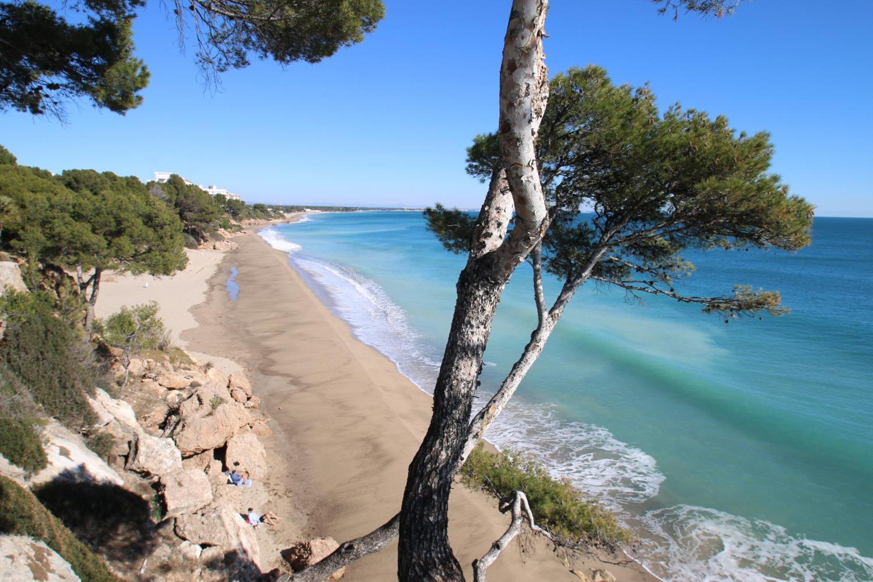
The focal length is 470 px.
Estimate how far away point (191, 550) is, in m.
4.594
